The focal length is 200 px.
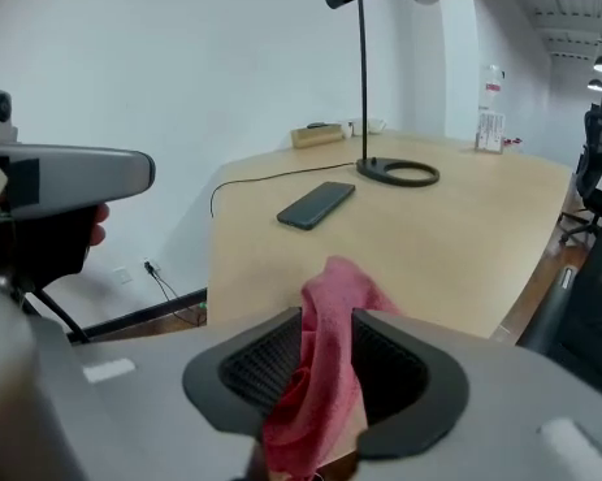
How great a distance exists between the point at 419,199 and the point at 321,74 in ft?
3.042

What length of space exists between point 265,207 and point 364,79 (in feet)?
1.193

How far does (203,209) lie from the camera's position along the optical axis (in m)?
0.968

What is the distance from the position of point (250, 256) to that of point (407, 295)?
20.1 cm

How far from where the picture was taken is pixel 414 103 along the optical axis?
1020 millimetres

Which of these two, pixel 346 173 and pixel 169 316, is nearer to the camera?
pixel 346 173

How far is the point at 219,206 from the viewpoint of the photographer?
45.0 centimetres

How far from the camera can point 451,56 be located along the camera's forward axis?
66.4cm

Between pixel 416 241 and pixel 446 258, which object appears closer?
pixel 446 258

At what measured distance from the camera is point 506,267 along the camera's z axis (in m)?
0.154

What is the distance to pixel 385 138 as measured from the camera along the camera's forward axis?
2.635 ft

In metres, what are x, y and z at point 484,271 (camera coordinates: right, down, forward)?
(0.198, 0.041, 0.163)

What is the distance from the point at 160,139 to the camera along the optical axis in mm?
738

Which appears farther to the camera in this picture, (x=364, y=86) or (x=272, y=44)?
(x=272, y=44)

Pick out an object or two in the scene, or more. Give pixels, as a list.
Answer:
- cloth (336,298)

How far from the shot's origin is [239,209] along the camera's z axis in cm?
40.8

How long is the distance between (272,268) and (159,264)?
1.102 metres

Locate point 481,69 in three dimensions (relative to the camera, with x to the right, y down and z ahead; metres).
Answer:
(1.554, -1.478, 0.893)
